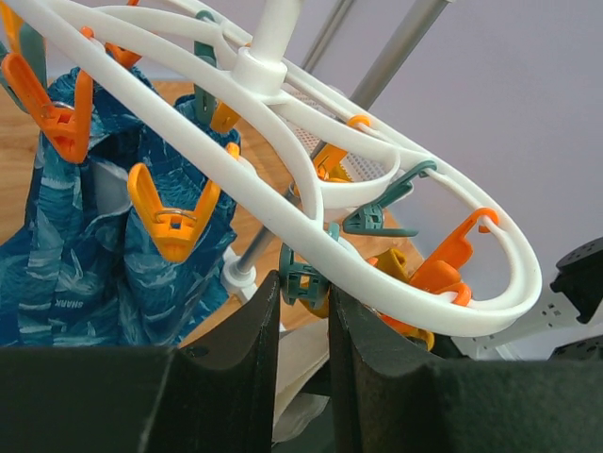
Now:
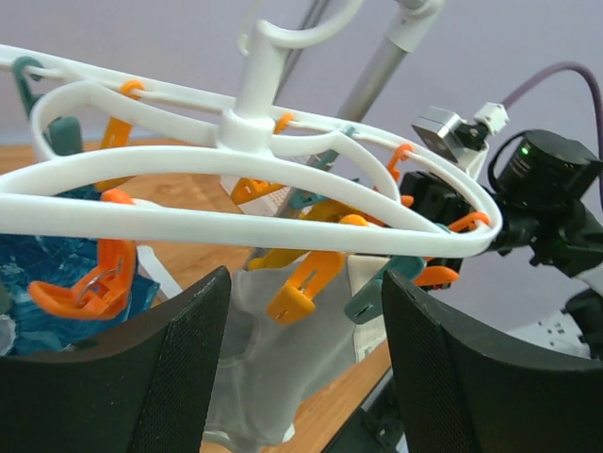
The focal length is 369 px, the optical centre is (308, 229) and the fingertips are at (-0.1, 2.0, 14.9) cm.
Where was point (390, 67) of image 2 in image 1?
[423, 22]
